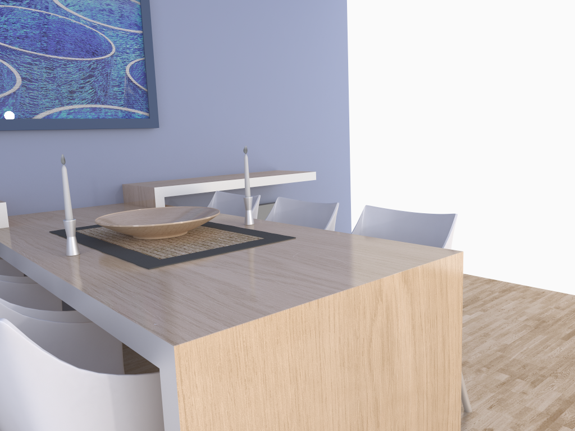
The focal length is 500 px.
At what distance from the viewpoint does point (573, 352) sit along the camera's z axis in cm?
244

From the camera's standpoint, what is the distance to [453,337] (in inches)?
61.6

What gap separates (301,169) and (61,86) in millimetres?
1998

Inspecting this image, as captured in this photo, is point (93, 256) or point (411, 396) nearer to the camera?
point (411, 396)

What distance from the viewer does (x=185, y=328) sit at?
100 cm

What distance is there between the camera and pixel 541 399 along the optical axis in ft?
6.65

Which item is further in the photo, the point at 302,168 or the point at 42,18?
the point at 302,168

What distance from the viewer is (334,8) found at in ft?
14.1

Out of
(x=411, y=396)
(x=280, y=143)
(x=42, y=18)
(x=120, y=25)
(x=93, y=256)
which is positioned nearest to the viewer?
(x=411, y=396)

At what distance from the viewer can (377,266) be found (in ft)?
4.64

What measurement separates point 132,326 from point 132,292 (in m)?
0.21

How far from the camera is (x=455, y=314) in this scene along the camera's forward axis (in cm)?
156

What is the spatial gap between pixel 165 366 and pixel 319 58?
146 inches

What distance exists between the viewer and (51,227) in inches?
92.9

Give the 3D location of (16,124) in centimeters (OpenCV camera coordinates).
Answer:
(-149, -50, 273)

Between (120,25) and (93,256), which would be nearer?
(93,256)

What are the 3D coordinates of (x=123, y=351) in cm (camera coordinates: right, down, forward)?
(-88, 73, 266)

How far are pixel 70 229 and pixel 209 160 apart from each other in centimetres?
199

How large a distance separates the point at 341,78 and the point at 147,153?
6.49 ft

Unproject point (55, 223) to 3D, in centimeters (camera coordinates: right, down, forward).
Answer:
(-114, 4, 246)

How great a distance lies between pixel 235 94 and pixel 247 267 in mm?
2515

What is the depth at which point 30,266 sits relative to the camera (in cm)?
168

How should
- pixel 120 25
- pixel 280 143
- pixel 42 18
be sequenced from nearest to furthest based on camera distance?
pixel 42 18 < pixel 120 25 < pixel 280 143
